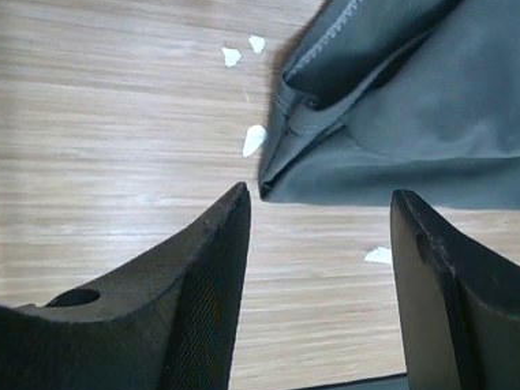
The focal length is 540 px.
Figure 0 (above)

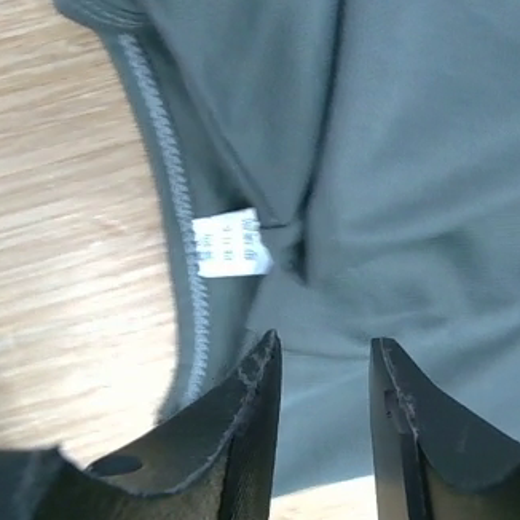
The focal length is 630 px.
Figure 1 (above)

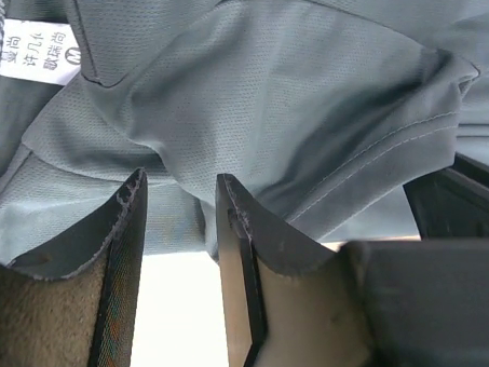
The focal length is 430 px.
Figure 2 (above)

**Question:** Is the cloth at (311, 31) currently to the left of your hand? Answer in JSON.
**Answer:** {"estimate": false}

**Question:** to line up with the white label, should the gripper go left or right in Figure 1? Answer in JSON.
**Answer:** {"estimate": "left"}

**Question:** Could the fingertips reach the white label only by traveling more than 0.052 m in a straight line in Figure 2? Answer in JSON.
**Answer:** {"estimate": true}

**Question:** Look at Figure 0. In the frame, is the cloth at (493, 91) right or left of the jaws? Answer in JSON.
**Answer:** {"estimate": "right"}

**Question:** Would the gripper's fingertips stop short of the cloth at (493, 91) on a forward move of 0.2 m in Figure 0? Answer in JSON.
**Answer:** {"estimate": false}

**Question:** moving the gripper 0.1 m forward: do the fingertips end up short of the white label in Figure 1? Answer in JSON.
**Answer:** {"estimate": false}

